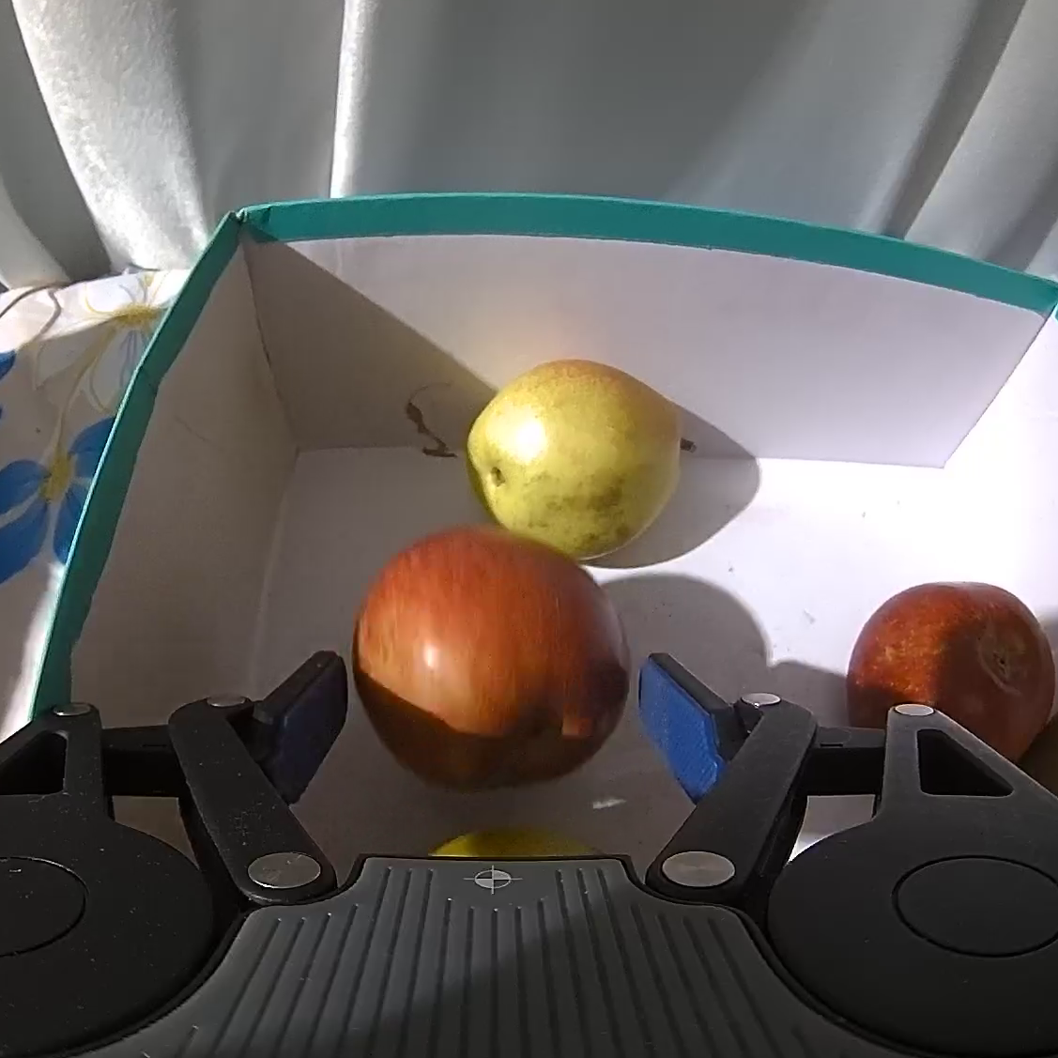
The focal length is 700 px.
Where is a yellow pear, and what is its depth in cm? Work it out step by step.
Pixel: (574, 451)
Opposite edges: (484, 409), (667, 501)
Size in pixels = √((667 − 484)² + (501 − 409)²) = 205 px
Real size ≈ 6.2 cm
Depth = focal length × real size ÷ size in pixels = 700 × 6.2 ÷ 205 = 21.2 cm
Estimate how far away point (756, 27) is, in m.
0.258
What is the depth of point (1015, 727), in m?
0.149
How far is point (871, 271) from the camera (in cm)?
18.7
